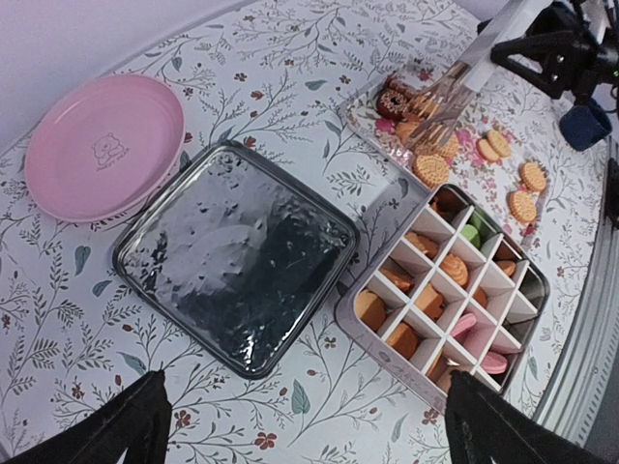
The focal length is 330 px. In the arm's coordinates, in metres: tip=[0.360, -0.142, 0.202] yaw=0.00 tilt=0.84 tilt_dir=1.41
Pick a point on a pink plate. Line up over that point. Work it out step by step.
Pink plate: pixel (106, 145)
Where the gripper would land: (269, 368)
Offset right in the image ~ -0.198 m
Offset up in the image ~ 0.220 m
Image right, in the arm's axes = (cos(yaw), sin(yaw)) = (cos(0.00), sin(0.00)) = (1.000, 0.000)
Image up, in the arm's axes = (-sin(yaw), cos(yaw)) = (0.000, 1.000)
Move = offset right * image right + offset up * image up = -0.198 * (1.000, 0.000) + 0.220 * (0.000, 1.000) = (-0.198, 0.220) m
New position = tip + move = (0.360, -0.142) + (-0.198, 0.220) = (0.162, 0.078) m
Distance to move = sqrt((-0.198)**2 + 0.220**2) = 0.296 m
Already lined up (within 0.02 m)? 0.296 >= 0.02, so no
